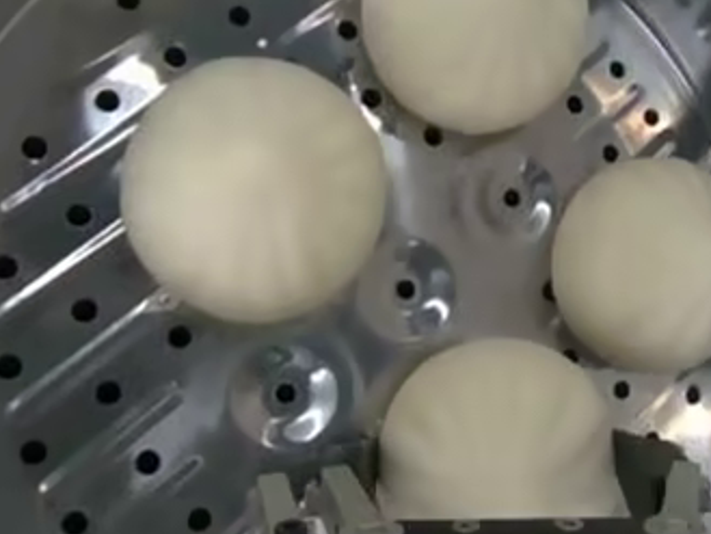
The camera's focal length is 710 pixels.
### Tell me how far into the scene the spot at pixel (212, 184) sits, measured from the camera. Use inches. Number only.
7.5

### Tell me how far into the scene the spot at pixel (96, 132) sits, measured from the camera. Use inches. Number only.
9.1

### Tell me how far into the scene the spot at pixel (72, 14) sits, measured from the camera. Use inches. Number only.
9.1

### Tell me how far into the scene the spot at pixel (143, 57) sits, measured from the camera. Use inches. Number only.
9.3

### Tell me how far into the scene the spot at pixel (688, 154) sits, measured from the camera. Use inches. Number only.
10.3

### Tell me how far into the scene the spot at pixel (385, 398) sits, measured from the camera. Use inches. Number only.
9.3

